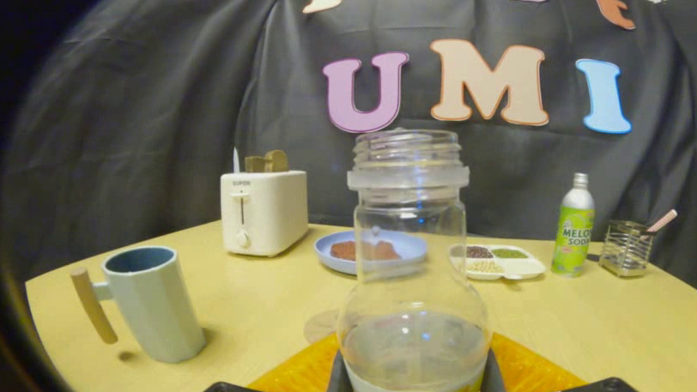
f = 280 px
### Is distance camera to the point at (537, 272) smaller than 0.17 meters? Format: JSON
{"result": false}

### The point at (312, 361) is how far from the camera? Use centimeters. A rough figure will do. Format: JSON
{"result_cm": 10}

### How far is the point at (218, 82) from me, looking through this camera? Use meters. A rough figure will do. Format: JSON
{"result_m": 1.03}

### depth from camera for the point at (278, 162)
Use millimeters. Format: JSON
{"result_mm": 606}

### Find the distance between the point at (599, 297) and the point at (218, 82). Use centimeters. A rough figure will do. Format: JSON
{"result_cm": 141}

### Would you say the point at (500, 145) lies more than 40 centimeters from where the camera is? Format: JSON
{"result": true}

